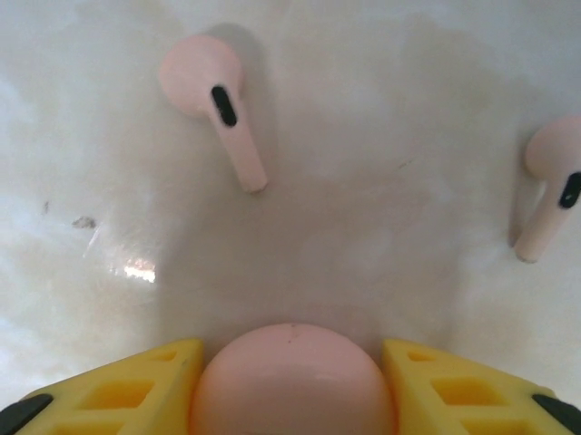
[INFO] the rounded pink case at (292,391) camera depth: 7 centimeters.
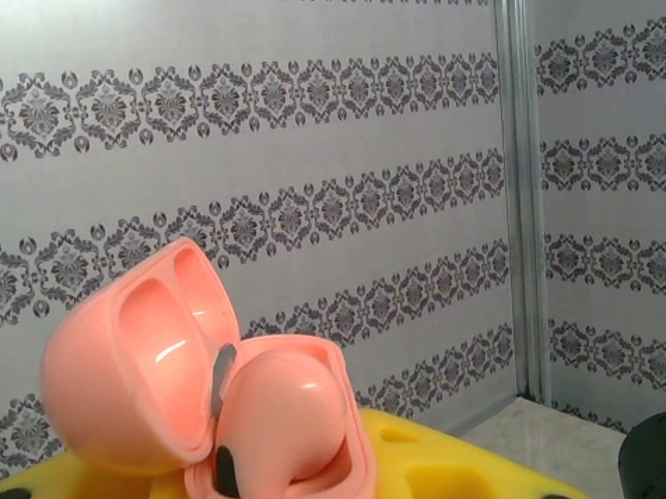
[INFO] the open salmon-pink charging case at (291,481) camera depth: 6 centimeters.
